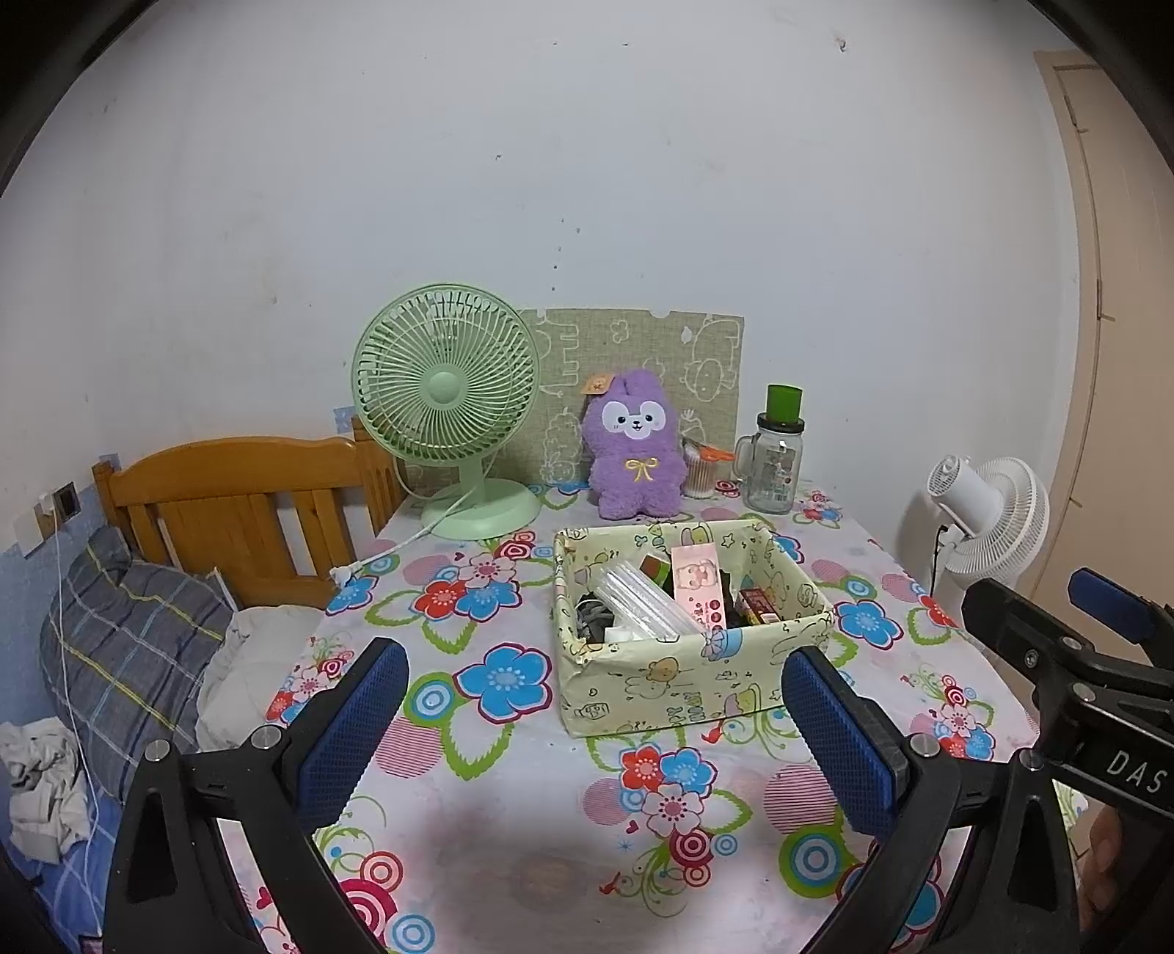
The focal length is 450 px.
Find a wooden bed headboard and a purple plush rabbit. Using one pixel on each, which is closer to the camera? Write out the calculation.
Wooden bed headboard: pixel (242, 507), depth: about 69.9 cm
Purple plush rabbit: pixel (635, 453), depth: about 61.4 cm
Depths: 61.4 < 69.9
Closer: purple plush rabbit
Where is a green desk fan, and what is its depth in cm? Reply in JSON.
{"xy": [448, 395], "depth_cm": 45.5}
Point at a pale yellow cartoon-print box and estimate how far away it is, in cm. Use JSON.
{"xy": [682, 664], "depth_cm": 27.0}
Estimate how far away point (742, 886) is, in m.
0.193
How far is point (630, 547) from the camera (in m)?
0.405
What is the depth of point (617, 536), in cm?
40.1
